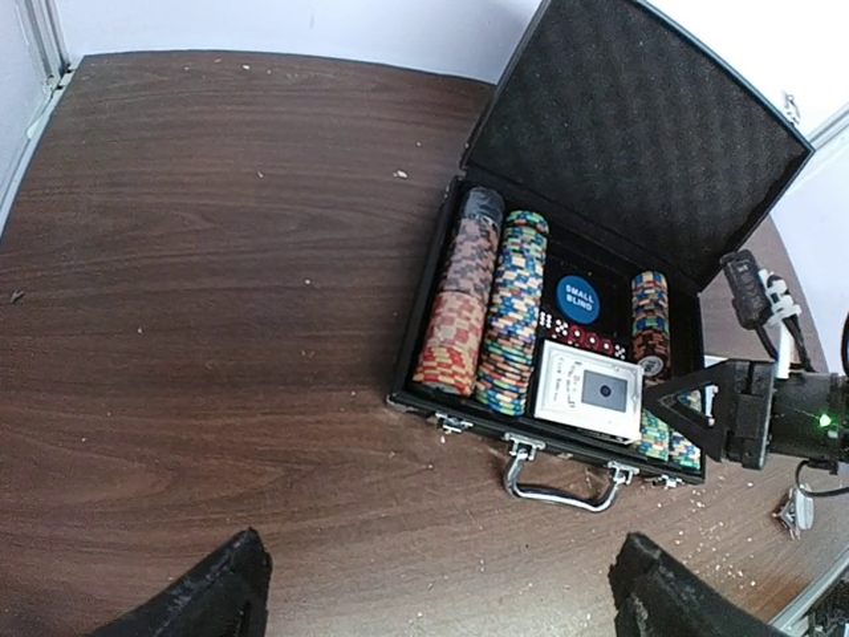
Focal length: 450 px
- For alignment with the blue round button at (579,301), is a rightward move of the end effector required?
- yes
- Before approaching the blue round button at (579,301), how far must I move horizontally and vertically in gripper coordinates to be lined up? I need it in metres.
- 0.127m right; 0.051m down
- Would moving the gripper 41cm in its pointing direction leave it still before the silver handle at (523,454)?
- no
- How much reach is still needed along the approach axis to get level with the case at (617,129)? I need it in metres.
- 0.317m
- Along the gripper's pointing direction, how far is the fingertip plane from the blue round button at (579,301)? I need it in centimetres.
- 30.9cm
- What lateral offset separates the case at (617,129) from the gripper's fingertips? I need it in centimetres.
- 15.2cm right
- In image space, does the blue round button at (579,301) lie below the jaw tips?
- no
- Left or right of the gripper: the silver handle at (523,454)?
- right
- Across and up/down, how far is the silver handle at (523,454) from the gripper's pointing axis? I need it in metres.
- 0.059m right; 0.118m down
